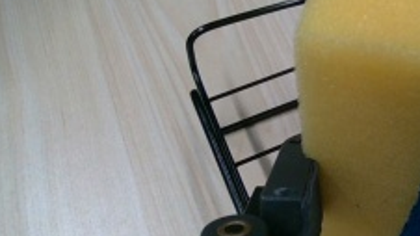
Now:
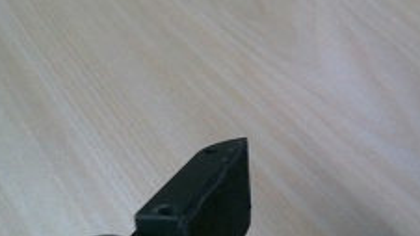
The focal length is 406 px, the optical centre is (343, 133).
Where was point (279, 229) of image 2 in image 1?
out of view
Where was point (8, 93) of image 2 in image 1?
out of view
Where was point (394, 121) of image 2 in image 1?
out of view
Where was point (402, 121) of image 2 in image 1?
out of view
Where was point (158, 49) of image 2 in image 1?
out of view
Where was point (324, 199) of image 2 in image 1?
out of view
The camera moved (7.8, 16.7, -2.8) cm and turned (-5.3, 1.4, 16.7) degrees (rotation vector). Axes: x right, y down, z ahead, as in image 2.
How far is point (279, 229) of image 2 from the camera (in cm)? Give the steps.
Match in image 1: out of view, so can't triangulate
Estimated depth ≈ 15.1 cm
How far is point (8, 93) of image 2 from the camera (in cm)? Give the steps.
Match in image 1: out of view, so can't triangulate
Estimated depth ≈ 17.8 cm
